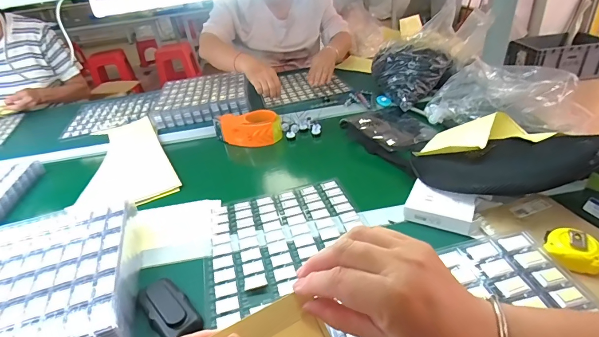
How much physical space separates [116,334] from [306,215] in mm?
319

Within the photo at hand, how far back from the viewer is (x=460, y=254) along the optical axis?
41.4 cm

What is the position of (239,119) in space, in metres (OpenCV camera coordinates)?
(-0.144, -0.117, 0.845)

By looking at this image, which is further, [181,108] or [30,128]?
[30,128]

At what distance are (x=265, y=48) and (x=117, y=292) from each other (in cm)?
99.6

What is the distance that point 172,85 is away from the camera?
1108 mm

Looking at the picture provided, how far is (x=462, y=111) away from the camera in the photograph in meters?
0.793

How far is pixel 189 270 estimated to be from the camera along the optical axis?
527 mm

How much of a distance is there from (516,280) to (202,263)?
1.361 feet

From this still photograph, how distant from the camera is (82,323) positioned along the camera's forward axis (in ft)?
1.324

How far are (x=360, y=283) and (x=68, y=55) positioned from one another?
153.2 cm

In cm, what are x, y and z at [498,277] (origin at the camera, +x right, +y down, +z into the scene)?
(21.7, 11.9, 38.4)

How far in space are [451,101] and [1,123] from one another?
1.322 metres

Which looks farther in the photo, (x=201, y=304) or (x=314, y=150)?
(x=314, y=150)

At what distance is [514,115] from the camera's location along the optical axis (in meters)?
0.701

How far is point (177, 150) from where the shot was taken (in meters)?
0.856

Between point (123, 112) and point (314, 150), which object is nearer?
point (314, 150)

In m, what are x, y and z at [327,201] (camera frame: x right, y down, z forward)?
(0.050, 0.060, 0.629)

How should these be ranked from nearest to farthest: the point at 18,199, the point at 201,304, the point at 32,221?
the point at 201,304
the point at 32,221
the point at 18,199

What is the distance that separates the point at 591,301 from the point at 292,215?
402 mm

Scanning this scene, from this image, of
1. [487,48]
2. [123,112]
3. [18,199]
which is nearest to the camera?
[18,199]

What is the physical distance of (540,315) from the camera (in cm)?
23.8

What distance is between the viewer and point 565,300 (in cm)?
35.5
